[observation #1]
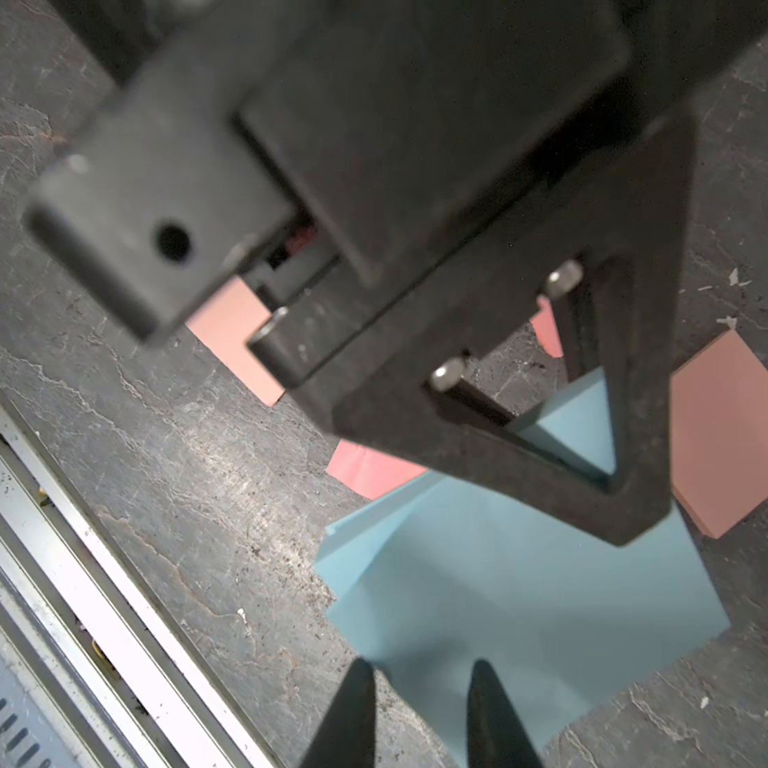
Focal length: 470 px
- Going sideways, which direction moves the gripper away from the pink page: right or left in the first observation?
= left
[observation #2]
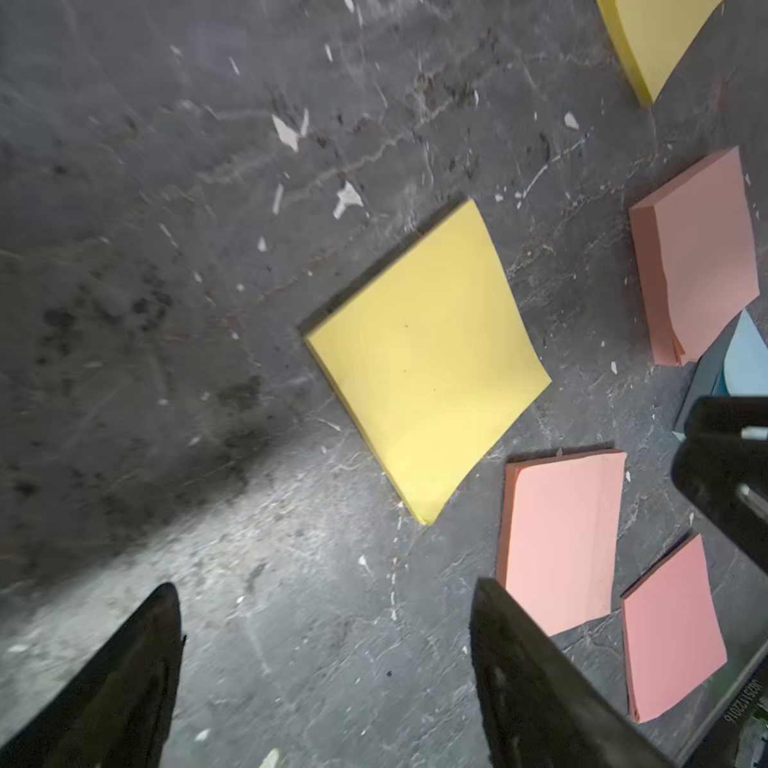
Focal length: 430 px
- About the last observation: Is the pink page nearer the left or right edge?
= right
